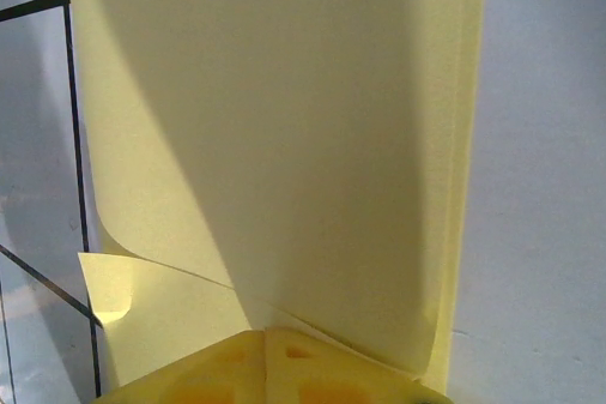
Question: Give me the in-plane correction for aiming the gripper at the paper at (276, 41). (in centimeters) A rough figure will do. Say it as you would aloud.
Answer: right zero centimetres, up six centimetres

